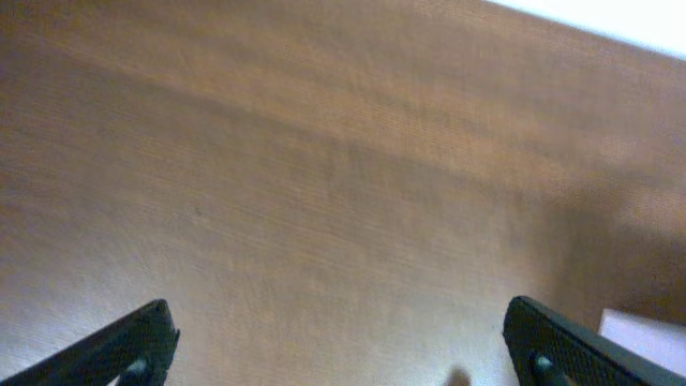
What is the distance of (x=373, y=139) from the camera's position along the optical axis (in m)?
0.29

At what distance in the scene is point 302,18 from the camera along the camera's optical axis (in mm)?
290

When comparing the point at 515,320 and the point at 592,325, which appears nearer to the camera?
the point at 515,320

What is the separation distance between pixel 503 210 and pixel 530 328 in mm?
225

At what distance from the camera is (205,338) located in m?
0.28

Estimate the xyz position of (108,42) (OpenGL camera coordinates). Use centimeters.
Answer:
(-19.6, 12.6, -28.7)

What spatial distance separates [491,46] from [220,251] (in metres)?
0.28

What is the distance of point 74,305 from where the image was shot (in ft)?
0.93

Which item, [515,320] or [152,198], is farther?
[152,198]

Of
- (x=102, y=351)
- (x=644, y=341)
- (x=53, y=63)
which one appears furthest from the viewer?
(x=53, y=63)

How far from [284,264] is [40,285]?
201 mm

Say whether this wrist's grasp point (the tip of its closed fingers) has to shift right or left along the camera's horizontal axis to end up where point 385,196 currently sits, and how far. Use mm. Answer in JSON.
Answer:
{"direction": "right", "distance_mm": 35}

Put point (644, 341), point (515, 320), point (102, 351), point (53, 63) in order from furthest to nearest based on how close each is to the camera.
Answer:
point (53, 63)
point (644, 341)
point (515, 320)
point (102, 351)

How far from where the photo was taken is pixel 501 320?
0.29 metres

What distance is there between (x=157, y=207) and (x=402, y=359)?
23.8 cm

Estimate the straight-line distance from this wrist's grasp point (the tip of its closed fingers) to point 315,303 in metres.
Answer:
0.20

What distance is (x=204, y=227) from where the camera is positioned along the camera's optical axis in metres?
0.29

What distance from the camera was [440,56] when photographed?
291 millimetres

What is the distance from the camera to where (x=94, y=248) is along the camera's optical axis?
28.4cm

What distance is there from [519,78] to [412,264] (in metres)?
0.18

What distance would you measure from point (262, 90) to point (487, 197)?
207 millimetres

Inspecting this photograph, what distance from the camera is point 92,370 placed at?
0.213 feet

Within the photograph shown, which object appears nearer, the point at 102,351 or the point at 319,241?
the point at 102,351

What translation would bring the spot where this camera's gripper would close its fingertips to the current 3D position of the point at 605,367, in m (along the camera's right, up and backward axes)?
(0.047, 0.003, 0.034)

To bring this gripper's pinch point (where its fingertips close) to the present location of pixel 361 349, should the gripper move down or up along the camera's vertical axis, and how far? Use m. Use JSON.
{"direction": "down", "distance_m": 0.094}

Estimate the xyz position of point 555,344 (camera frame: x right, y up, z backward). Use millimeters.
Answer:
(46, -32, -74)

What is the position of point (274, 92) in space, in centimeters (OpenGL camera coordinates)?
(-5.7, 8.4, -28.9)
